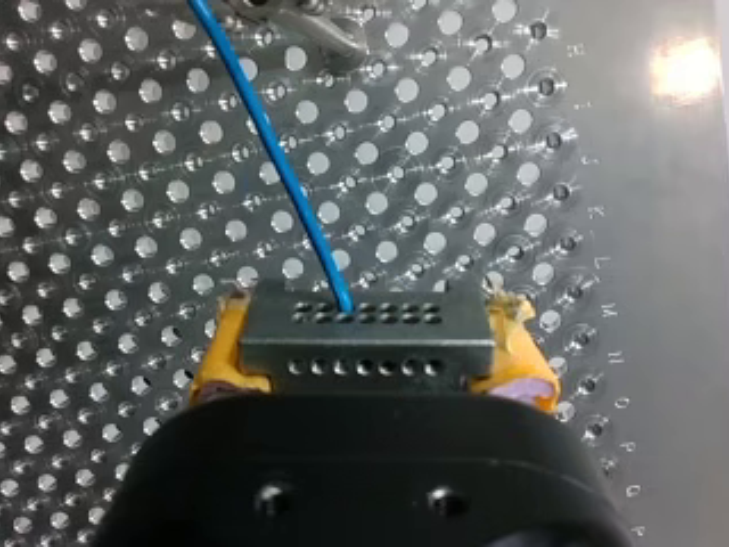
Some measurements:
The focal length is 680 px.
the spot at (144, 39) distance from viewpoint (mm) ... 270
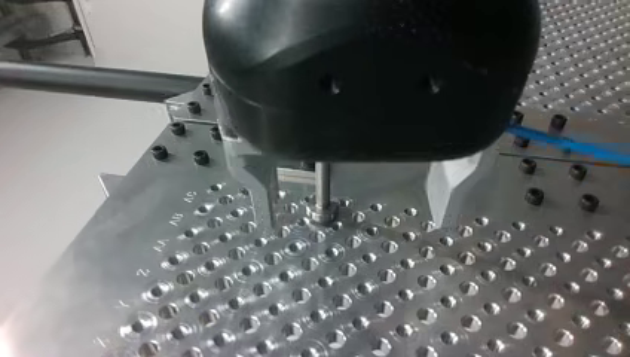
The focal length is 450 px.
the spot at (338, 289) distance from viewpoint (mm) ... 226
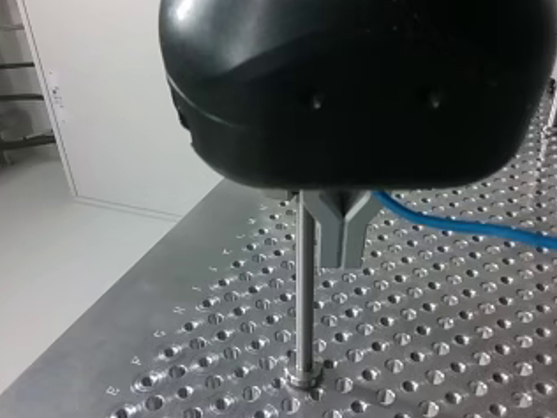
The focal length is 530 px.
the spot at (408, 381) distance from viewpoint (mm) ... 260
